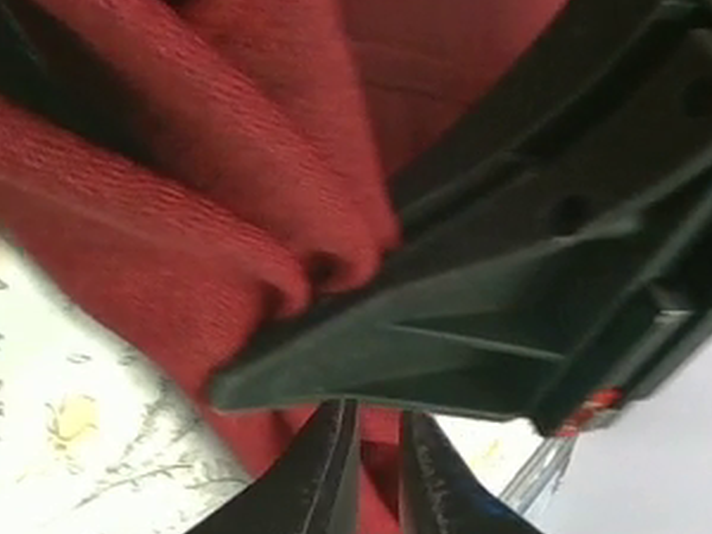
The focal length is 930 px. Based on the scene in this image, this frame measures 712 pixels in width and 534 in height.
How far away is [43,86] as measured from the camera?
13.9cm

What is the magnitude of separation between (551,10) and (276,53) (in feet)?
0.633

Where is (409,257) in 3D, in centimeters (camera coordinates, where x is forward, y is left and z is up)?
(18.9, -1.1, 0.2)

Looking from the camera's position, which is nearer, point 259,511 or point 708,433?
point 259,511

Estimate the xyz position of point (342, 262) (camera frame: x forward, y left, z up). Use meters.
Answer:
(0.182, 0.002, 0.001)

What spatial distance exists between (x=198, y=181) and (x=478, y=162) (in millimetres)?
69

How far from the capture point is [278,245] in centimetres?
16.9

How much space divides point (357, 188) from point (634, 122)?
5.5 centimetres

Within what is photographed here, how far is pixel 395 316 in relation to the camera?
195 millimetres

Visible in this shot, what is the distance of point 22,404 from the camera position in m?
0.171

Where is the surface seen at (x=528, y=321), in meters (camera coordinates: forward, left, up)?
(0.209, -0.039, -0.012)

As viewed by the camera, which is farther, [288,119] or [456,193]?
[456,193]

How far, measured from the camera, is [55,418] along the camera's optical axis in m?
0.181

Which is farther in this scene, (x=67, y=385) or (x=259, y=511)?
(x=67, y=385)

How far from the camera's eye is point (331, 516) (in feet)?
0.329

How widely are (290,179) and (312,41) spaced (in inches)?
0.86

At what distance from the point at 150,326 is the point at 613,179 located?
93 millimetres

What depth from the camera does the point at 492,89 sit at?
7.95 inches

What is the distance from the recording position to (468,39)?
0.267m

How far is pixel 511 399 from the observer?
8.82 inches

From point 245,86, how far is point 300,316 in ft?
0.212

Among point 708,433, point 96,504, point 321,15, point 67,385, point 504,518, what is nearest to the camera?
point 504,518

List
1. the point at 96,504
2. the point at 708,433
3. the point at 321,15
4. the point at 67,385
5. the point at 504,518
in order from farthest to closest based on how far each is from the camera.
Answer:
the point at 708,433, the point at 96,504, the point at 67,385, the point at 321,15, the point at 504,518
